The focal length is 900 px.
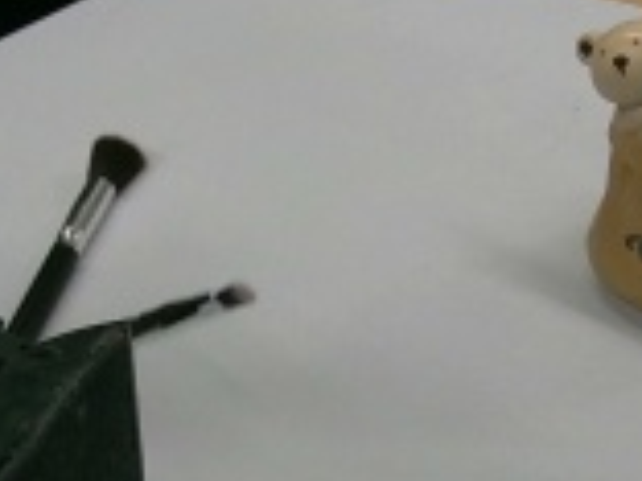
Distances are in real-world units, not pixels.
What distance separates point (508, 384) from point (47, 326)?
187 millimetres

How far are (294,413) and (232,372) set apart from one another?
0.109 feet

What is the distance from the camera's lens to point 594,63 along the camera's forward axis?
264 mm

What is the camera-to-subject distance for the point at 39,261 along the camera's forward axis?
40.2 centimetres

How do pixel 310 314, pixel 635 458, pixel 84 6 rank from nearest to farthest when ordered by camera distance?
1. pixel 635 458
2. pixel 310 314
3. pixel 84 6

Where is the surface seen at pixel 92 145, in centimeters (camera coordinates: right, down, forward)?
(-10.8, -4.4, 44.2)

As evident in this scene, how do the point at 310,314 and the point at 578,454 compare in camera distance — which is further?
the point at 310,314

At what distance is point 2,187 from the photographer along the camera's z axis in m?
0.455

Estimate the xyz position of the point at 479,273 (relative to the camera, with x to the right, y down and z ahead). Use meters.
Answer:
(0.061, 0.013, 0.340)

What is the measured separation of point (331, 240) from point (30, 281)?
13.1 cm

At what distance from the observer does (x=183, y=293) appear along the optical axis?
1.200 feet

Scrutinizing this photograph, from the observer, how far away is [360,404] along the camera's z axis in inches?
11.85

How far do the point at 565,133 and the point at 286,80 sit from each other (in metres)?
0.158

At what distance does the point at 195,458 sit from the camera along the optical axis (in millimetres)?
297

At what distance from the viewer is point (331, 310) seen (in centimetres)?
34.0

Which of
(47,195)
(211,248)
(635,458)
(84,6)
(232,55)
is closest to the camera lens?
(635,458)

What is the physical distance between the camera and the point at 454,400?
0.967 feet

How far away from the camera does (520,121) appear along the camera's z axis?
415 mm

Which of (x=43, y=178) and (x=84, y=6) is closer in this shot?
(x=43, y=178)

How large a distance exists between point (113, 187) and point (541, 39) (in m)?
0.230

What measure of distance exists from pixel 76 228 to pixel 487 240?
0.179m

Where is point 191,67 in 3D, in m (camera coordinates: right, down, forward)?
(-0.071, -0.095, 0.517)

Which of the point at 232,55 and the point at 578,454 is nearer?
the point at 578,454
